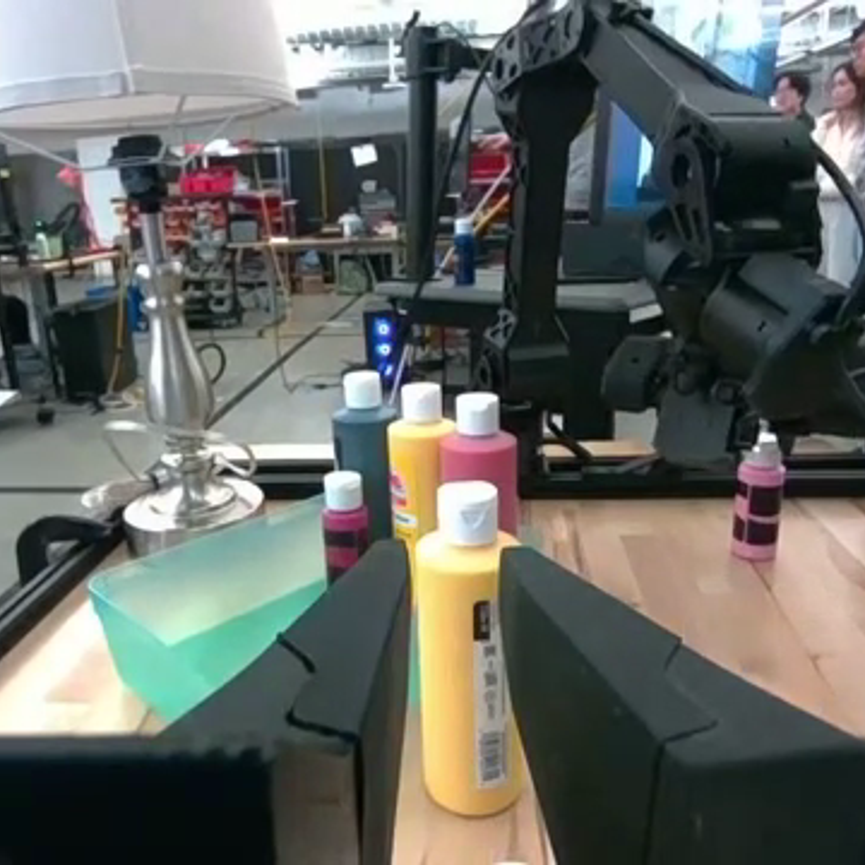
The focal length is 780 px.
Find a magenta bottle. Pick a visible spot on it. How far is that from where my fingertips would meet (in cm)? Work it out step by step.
Where the fingertips would meet: at (456, 576), depth ≈ 11.0 cm
Magenta bottle: at (476, 448), depth ≈ 48.5 cm
Forward = object depth - fingertip depth = 48.5 - 11.0 = 37.5 cm
Right of the fingertips ≈ 4.7 cm
Down from the fingertips ≈ -1.4 cm
Total distance = sqrt(forward^2 + right^2 + down^2) = sqrt(37.5^2 + 4.7^2 + (-1.4)^2) = 37.8 cm
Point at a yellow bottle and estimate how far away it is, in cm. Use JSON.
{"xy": [469, 746], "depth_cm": 36.8}
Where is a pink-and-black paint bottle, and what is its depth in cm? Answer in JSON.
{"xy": [347, 537], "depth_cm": 52.2}
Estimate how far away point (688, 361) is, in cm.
46.9
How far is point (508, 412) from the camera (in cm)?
74.2
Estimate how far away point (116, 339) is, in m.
3.885
